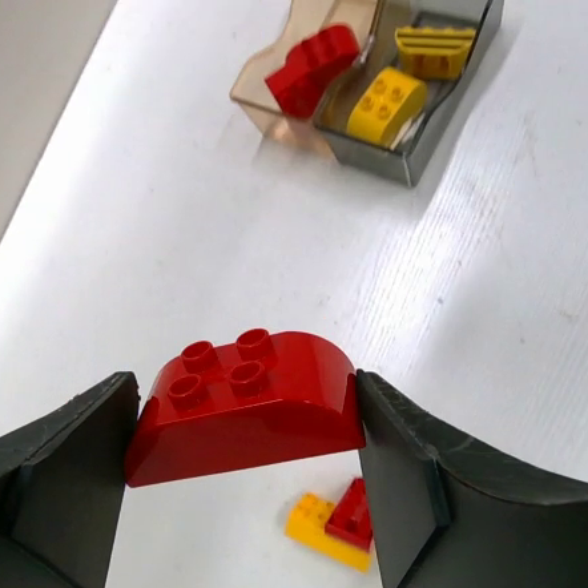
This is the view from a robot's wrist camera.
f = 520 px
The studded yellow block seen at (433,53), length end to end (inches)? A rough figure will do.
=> 2 inches
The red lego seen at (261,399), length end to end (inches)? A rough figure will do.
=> 2 inches
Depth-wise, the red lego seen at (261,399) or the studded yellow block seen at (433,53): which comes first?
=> The red lego
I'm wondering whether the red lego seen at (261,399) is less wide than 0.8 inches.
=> No
